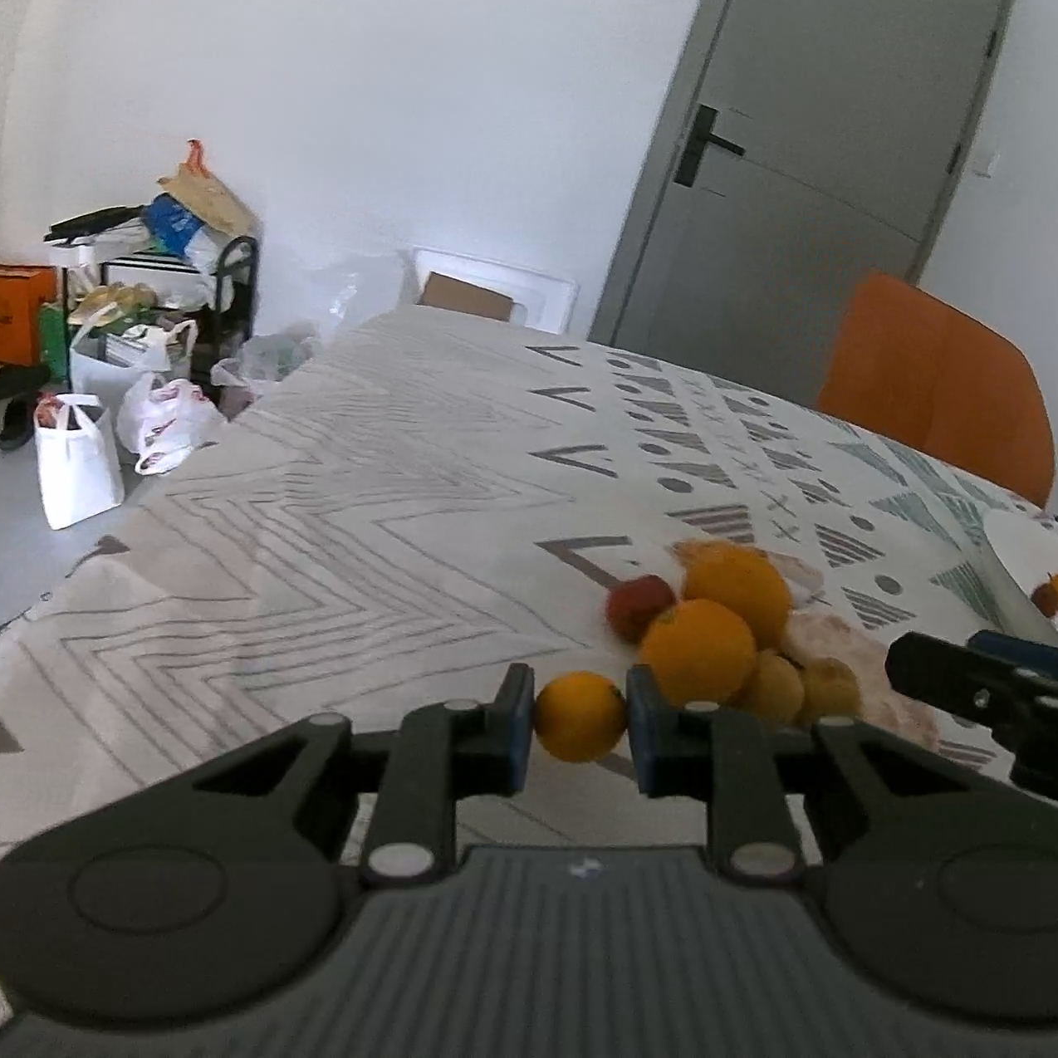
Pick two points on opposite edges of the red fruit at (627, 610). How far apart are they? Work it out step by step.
Physical size ≈ 2.6 cm
Opposite edges: (611, 629), (658, 577)
Apparent size = √((658 − 611)² + (629 − 577)²) = 70 px
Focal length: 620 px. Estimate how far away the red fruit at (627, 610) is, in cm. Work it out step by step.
Distance from the camera = focal length × physical size ÷ apparent size = 620 × 2.6 ÷ 70 = 23.0 cm
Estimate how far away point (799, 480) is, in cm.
38.3
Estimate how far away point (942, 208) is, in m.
1.441
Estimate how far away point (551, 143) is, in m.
1.398
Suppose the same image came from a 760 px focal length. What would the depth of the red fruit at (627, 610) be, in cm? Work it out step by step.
Distance from the camera = focal length × physical size ÷ apparent size = 760 × 2.6 ÷ 70 = 28.2 cm
